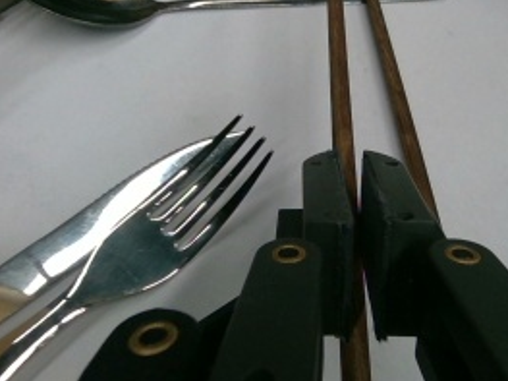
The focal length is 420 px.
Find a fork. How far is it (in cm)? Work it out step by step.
Location: (155, 242)
Endpoints: (101, 244), (142, 290)
Size in pixels = sqrt((142 - 101)^2 + (290 - 244)^2) = 62 px
Real size: about 1.9 cm
Distance from the camera = focal length * real size / size in pixels = 420 * 1.9 / 62 = 12.9 cm
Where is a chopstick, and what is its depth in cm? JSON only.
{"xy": [356, 356], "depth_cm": 8.3}
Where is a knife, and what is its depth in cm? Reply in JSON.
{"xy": [4, 291], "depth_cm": 11.5}
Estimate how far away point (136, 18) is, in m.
0.169
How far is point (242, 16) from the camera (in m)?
0.183
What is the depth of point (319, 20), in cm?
18.8
